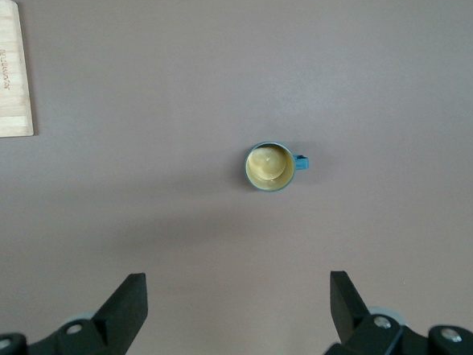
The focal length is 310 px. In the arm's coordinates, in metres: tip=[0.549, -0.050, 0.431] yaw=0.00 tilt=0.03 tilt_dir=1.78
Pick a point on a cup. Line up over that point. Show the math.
Cup: pixel (272, 165)
Where the gripper would land: (252, 174)
Gap right in the image ~ 0.037 m
Gap up in the image ~ 0.015 m
Image right, in the arm's axes = (cos(yaw), sin(yaw)) = (cos(0.00), sin(0.00)) = (1.000, 0.000)
Image up, in the arm's axes = (-sin(yaw), cos(yaw)) = (0.000, 1.000)
Move = gap right * image right + gap up * image up = 0.037 * (1.000, 0.000) + 0.015 * (0.000, 1.000) = (0.037, 0.015) m
Target = tip + move = (0.549, -0.050) + (0.037, 0.015) = (0.586, -0.035) m
Length of the move = sqrt(0.037**2 + 0.015**2) = 0.040 m
Lined up already (within 0.02 m)? 0.040 >= 0.02, so no
